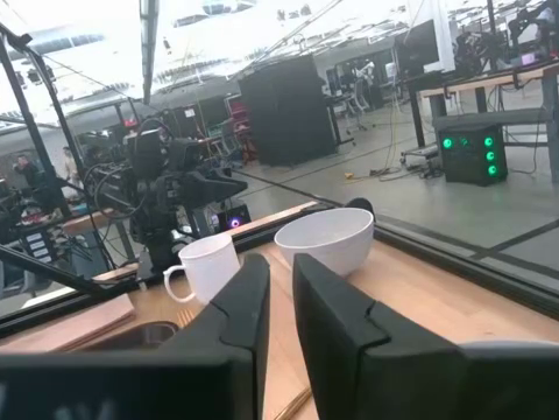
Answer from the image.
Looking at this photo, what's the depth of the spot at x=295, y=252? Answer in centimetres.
53 cm

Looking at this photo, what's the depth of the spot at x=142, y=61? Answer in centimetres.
454 cm

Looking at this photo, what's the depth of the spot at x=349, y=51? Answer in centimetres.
483 cm

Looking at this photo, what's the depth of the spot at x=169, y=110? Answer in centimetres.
475 cm

